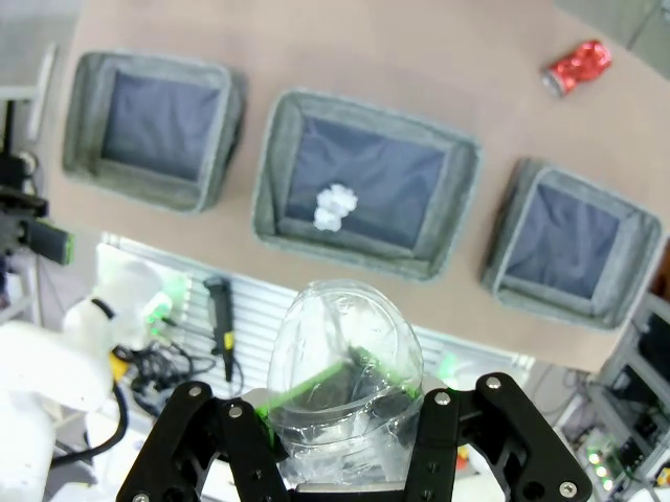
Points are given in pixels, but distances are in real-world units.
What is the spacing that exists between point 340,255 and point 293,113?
218 millimetres

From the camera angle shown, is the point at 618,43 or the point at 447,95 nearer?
the point at 447,95

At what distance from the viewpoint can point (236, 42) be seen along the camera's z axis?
20.20 inches

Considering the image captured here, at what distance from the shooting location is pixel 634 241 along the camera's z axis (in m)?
0.535

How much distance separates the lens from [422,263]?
580mm

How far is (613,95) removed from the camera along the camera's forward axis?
48.2cm

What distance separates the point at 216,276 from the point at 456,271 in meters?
0.490

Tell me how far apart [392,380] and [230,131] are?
0.498 meters

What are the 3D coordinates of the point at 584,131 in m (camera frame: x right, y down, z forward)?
(0.411, -0.214, 0.511)

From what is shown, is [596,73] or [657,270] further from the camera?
[657,270]

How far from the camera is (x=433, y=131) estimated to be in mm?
517

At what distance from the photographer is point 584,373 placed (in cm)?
164.4

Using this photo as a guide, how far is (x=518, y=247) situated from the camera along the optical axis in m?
0.580

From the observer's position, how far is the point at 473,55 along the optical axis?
49.5 centimetres

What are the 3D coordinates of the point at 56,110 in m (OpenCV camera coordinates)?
(-1.330, -0.725, 1.389)

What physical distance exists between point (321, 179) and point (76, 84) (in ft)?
1.444

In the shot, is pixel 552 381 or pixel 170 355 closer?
pixel 170 355

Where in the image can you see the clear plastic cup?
(340,361)
